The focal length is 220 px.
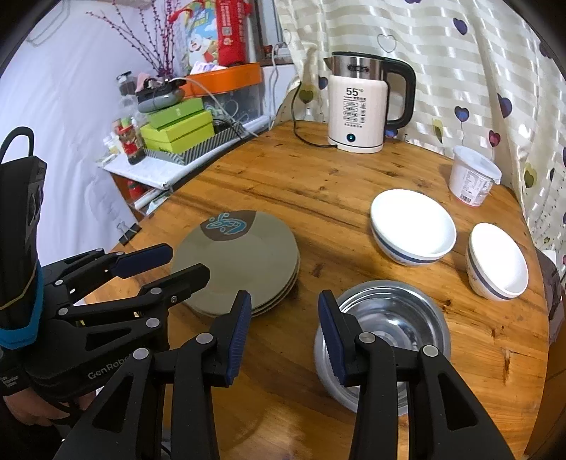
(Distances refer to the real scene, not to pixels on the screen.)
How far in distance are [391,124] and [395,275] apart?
0.381m

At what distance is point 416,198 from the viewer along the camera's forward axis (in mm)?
244

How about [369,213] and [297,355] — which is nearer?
[297,355]

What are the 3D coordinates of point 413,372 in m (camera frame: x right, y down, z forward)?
(0.049, 0.050, 0.060)

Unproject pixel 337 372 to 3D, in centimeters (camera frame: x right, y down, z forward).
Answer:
(2.2, 5.2, 7.2)

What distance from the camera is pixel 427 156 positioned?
450mm

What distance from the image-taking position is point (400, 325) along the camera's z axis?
18.8 cm

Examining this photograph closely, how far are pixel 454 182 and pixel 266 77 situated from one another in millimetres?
678

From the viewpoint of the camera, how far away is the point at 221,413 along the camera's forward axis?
6.09 inches

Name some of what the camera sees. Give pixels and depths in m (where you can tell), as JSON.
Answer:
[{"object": "white tub", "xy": [472, 180]}, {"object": "kettle", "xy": [357, 105], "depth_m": 0.376}, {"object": "desk", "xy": [283, 176], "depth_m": 0.403}, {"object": "shiny metal bowl", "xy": [389, 318], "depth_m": 0.196}]

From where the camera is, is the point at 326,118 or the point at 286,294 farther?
the point at 326,118

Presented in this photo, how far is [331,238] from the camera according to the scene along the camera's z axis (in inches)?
11.40

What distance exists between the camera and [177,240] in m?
0.316

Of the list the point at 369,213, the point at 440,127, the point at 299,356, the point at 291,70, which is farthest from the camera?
the point at 291,70

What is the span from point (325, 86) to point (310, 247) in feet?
1.693

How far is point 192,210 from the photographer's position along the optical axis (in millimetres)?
364

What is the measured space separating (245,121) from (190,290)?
0.709m

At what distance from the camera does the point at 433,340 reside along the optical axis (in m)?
0.154
